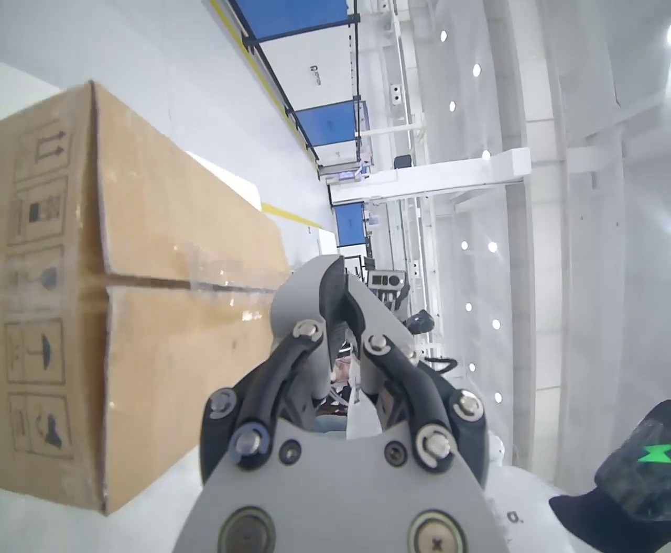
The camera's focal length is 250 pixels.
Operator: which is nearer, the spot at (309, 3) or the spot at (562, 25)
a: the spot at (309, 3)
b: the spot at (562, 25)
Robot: a
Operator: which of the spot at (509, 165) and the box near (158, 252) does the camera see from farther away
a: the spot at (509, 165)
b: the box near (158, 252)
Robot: a
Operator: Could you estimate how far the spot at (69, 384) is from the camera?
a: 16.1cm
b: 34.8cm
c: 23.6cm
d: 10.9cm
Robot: d
